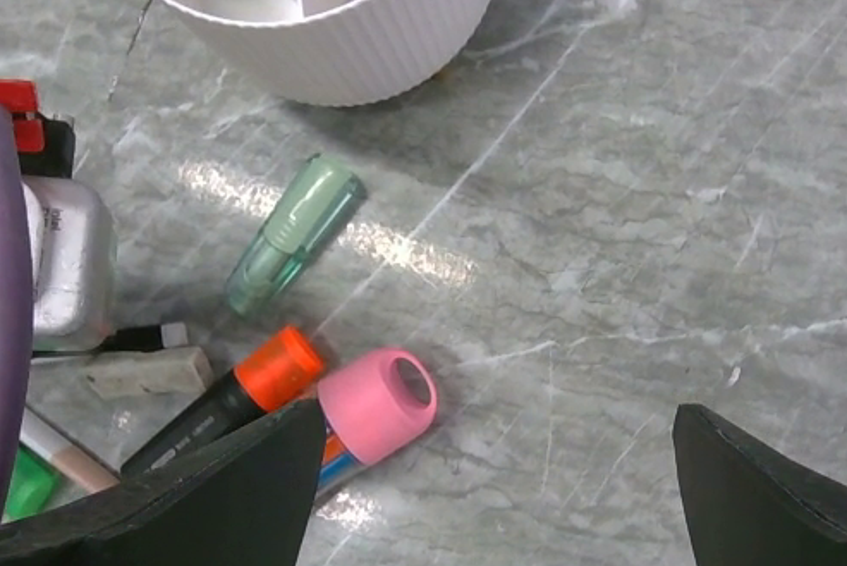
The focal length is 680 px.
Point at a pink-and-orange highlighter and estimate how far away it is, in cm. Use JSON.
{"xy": [377, 415], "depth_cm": 27.6}
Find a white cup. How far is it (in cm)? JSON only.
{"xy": [339, 14], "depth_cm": 23.1}
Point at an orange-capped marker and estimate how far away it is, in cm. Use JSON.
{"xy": [274, 375], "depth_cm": 30.5}
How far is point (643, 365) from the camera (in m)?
0.308
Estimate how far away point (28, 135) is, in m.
0.159
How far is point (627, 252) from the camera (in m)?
0.313
